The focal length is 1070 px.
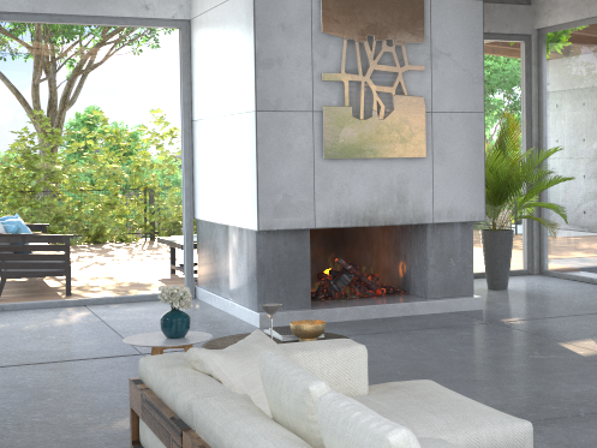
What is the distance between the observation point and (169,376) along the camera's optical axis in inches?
164

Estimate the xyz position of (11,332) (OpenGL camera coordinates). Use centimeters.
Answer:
(-224, -84, -872)

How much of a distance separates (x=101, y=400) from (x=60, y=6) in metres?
4.96

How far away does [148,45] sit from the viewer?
10288mm

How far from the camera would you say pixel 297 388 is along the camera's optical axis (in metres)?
3.23

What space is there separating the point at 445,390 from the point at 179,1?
21.5 ft

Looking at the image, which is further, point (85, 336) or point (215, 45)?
point (215, 45)

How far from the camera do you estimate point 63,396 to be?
6265mm

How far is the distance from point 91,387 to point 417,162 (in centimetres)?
358

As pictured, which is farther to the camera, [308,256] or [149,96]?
[149,96]

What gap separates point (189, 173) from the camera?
34.2ft

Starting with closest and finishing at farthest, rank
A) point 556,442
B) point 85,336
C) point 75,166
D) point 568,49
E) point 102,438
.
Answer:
point 556,442
point 102,438
point 85,336
point 75,166
point 568,49

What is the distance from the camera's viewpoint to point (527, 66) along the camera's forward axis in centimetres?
1159

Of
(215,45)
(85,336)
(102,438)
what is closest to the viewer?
(102,438)

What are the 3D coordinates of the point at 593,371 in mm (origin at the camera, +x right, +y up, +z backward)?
(1810, -910, -6415)

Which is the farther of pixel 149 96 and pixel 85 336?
pixel 149 96

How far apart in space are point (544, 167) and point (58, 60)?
15.9 feet

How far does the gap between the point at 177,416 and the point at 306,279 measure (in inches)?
193

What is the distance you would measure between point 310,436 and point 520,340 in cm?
464

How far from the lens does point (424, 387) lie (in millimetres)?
4724

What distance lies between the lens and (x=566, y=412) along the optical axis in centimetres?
543

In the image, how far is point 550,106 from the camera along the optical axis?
11400 mm

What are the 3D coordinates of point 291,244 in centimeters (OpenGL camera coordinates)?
(-5, -16, -872)
